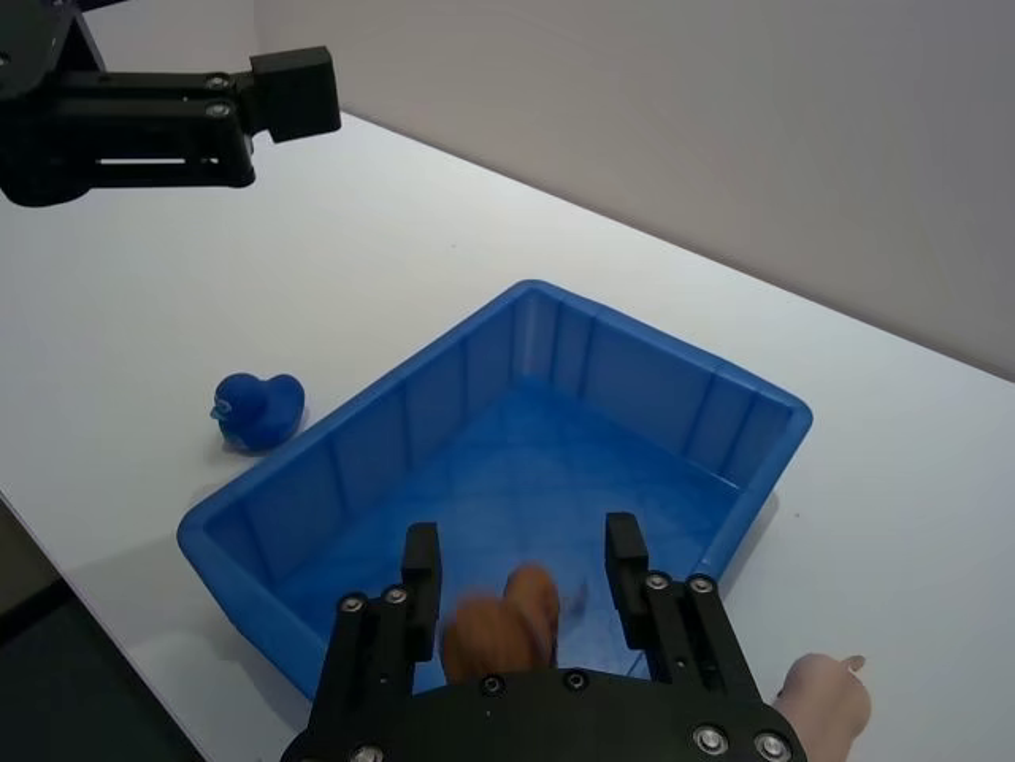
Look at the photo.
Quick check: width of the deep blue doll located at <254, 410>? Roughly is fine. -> 49 millimeters
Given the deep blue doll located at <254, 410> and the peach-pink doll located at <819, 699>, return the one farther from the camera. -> the deep blue doll
